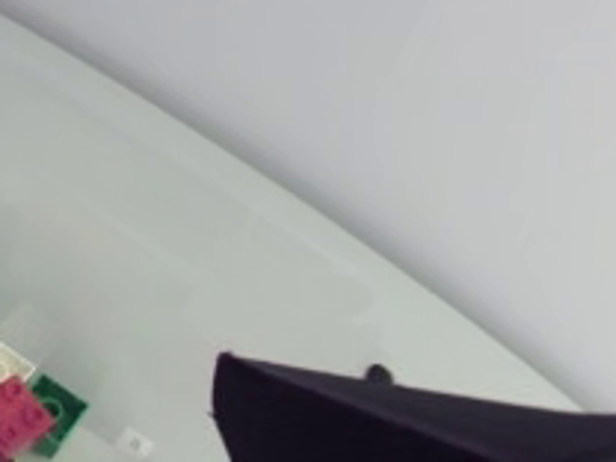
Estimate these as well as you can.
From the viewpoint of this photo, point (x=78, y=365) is 321 mm away.
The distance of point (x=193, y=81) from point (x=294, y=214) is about 137 mm.
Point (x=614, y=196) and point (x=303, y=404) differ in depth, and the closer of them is point (x=303, y=404).
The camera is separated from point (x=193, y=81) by 546 mm.
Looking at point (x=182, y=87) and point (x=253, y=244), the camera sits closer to point (x=253, y=244).
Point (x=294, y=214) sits 548 mm from the camera.
